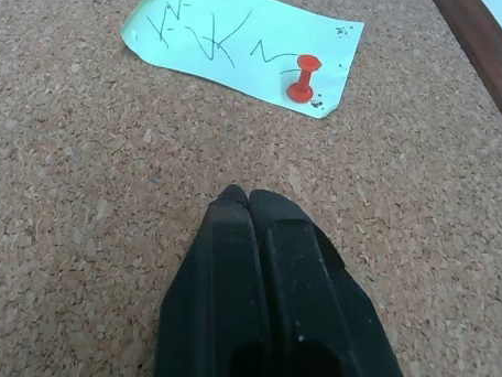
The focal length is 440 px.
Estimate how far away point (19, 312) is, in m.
0.091
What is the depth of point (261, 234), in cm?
8.1
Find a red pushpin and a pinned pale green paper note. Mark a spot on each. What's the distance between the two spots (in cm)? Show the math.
Red pushpin: pixel (298, 90), depth: about 13.3 cm
Pinned pale green paper note: pixel (214, 30), depth: about 15.2 cm
Offset across the image: about 3.6 cm
Depth offset = 15.2 - 13.3 = 1.9 cm
Total distance = sqrt(offset across the image^2 + depth offset^2) = sqrt(3.6^2 + 1.9^2) = 4.1 cm
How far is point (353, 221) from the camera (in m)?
0.110
